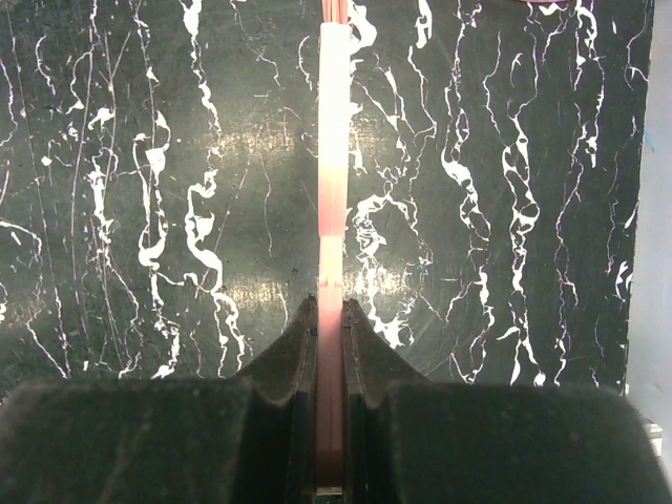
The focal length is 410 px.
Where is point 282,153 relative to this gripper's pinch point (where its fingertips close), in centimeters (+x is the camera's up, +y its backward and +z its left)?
(10.2, -18.0, 4.1)

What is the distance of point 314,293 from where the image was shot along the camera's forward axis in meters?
0.353

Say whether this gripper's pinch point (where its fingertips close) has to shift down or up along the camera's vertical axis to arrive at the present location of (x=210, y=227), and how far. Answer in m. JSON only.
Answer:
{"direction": "up", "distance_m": 0.043}

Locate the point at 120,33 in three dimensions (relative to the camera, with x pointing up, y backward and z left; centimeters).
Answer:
(16.4, -29.9, 15.9)

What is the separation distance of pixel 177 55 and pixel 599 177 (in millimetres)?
371

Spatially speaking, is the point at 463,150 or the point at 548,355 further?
the point at 548,355

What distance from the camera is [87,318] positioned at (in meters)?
0.332

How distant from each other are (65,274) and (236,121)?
0.182m

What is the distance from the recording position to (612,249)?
0.384m

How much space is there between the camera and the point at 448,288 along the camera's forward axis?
14.53 inches

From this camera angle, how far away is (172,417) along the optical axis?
32 mm

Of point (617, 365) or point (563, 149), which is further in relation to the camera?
point (617, 365)

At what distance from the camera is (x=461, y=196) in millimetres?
355

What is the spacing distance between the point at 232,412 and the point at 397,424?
0.044 feet

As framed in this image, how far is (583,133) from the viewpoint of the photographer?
36.0 cm

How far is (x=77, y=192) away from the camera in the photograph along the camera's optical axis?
31.4 cm

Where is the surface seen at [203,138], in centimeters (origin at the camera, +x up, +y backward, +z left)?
(9.2, -32.0, 10.4)

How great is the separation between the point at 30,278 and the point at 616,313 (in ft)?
1.710

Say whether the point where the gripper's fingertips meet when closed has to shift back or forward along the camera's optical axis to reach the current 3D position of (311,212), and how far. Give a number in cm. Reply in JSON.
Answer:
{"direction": "forward", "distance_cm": 19.2}

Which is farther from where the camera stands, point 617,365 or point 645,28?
point 617,365

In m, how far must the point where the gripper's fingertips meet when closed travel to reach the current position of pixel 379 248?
0.210

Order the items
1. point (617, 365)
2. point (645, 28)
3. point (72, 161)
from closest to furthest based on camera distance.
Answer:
point (72, 161), point (645, 28), point (617, 365)

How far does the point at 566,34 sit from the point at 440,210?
0.594 ft

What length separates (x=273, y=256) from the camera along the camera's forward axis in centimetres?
34.3

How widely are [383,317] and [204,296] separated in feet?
0.509

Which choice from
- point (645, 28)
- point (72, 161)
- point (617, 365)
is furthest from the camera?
point (617, 365)

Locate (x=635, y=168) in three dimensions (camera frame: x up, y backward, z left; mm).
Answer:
(80, -372, -274)
